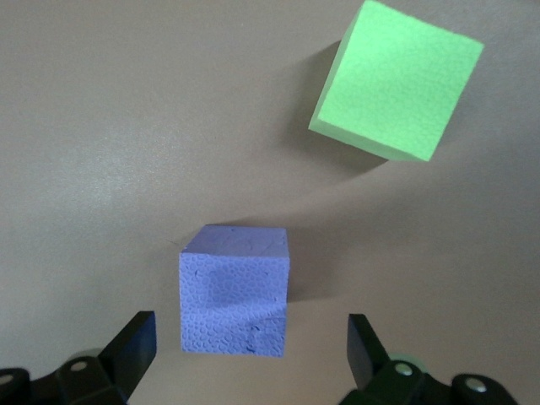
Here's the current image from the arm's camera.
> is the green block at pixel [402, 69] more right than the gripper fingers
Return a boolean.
True
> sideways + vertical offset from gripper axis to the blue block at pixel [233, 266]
Left 0.4 in / up 1.1 in
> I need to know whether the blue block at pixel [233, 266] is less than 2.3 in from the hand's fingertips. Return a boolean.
True
